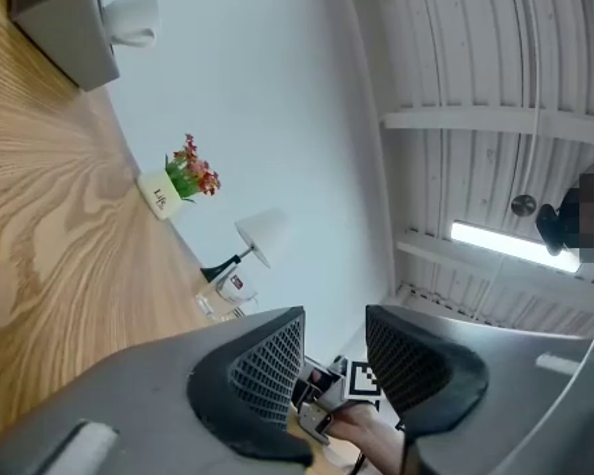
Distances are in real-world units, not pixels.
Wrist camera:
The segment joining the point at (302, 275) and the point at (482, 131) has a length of 2.13 m.
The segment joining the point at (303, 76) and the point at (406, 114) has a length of 1.00 m.
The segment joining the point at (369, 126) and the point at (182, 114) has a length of 1.63 m.
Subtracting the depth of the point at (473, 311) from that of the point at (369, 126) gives -0.83 m.
